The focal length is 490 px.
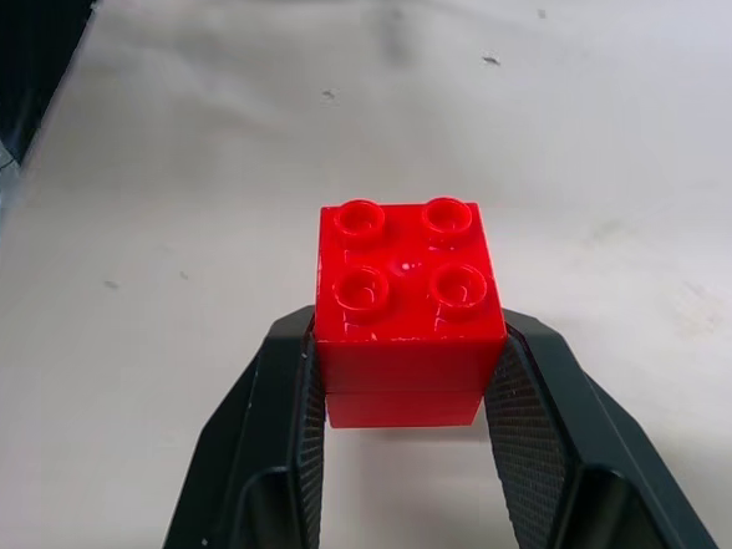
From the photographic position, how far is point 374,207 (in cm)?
8.9

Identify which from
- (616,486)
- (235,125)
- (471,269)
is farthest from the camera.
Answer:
(235,125)

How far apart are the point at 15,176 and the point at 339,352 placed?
15.9 centimetres

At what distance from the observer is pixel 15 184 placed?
0.552ft

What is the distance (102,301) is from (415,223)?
0.100 meters

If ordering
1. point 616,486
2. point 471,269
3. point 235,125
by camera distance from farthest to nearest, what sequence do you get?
point 235,125
point 471,269
point 616,486

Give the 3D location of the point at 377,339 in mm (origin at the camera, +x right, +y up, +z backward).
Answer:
(2, -10, -79)

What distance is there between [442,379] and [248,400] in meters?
0.036

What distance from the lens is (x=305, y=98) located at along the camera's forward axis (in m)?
0.192

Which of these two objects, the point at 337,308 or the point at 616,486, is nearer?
the point at 616,486

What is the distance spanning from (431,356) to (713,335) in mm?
98

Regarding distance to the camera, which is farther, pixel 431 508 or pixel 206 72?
pixel 206 72

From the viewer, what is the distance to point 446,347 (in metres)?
0.080

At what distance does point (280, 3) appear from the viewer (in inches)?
9.16

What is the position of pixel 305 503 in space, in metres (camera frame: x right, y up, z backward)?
(-0.008, -0.029, -0.063)

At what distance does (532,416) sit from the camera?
7.0 centimetres

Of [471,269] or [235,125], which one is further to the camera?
[235,125]

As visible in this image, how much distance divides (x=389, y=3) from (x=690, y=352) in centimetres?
19.7

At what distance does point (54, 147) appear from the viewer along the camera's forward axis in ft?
0.582

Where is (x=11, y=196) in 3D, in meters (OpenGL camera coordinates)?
(-0.121, 0.027, -0.164)

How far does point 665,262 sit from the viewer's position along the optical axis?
0.149 meters

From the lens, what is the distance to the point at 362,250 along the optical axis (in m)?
0.087

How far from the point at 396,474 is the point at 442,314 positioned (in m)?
0.027
